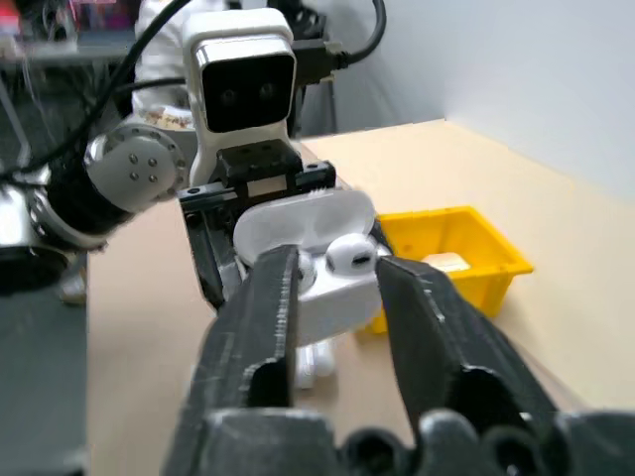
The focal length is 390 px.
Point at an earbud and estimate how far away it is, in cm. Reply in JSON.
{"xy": [351, 255], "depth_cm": 13.0}
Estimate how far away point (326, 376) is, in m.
0.352
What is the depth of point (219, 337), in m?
0.063
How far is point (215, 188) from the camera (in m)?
0.174
